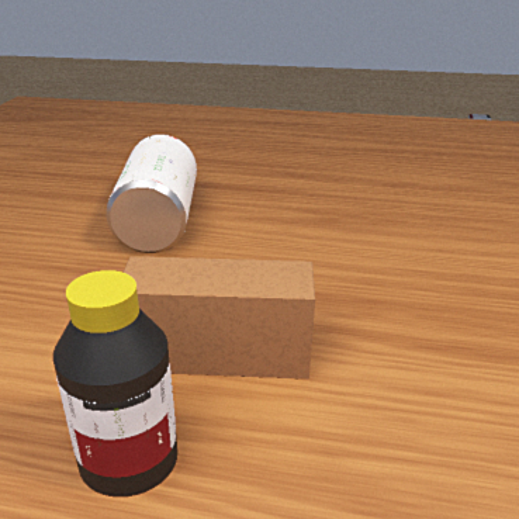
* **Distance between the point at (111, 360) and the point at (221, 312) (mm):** 101 mm
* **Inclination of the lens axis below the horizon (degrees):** 29 deg
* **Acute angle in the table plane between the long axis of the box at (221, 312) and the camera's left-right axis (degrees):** 2 deg
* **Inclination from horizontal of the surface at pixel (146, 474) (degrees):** 89 deg
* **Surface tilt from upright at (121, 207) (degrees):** 0 deg
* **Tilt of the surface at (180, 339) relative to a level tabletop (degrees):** 90 deg
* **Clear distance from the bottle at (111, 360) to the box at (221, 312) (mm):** 41 mm
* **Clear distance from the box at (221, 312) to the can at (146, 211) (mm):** 109 mm
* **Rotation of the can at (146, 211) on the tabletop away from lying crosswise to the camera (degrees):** 89 deg
